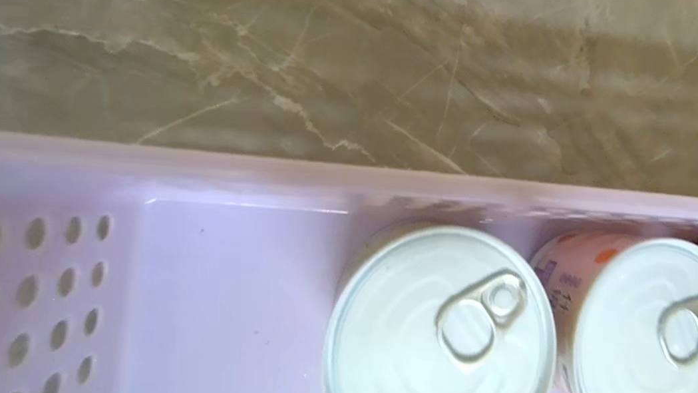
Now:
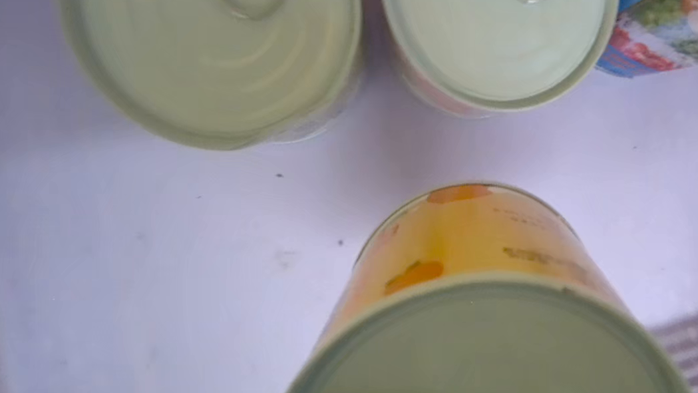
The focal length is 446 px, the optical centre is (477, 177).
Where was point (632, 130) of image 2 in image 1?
out of view
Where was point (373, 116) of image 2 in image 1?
hidden
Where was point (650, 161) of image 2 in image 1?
out of view
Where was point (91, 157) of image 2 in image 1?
[235, 390]
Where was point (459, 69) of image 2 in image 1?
out of view
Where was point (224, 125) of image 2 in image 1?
out of view
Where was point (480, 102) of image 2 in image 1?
out of view
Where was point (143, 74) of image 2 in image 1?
out of view
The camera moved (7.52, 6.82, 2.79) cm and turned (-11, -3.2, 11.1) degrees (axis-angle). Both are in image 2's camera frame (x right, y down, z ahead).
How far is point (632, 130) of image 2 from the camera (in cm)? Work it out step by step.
Match in image 1: out of view, so can't triangulate
Depth ≈ 21.6 cm
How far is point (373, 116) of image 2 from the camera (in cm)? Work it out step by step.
Match in image 1: hidden, so can't triangulate
Depth ≈ 19.2 cm
